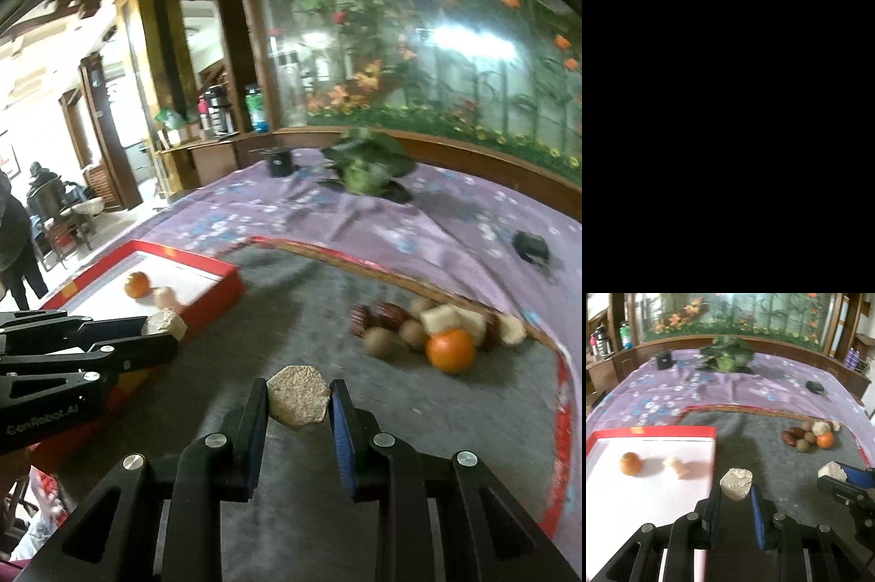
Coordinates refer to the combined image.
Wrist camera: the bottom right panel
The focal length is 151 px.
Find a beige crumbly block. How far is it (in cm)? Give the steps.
Pixel: (736, 483)
Endpoints: (730, 498), (740, 468)
Size in the image = √((740 - 730)² + (498 - 468)²) = 32 px
Real size ≈ 2.5 cm
Depth = focal length · real size / size in the image = 151 · 2.5 / 32 = 11.8 cm
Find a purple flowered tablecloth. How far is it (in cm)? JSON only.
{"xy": [712, 386], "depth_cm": 34.8}
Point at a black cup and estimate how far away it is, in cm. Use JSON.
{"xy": [664, 359], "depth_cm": 39.8}
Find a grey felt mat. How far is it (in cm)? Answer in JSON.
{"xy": [760, 450], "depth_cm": 23.1}
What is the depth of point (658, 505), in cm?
15.5
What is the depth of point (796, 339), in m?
1.001
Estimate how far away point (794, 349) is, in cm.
103.9
